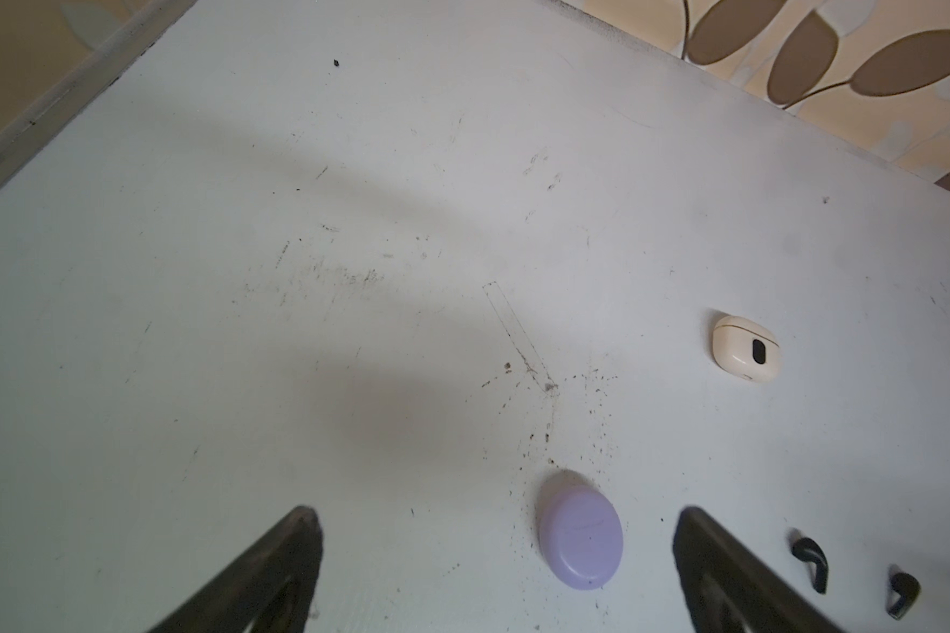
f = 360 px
**Question:** how far to strafe and how far to raise or lower to aim at the lavender case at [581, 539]
Reply in plain English.
**Answer:** You'd go 1.8 inches to the right and 4.0 inches down.

**Question:** How far forward of the tool tip is the lavender case, along the tool axis? Reply in plain English.
**Answer:** Estimated 2.6 inches.

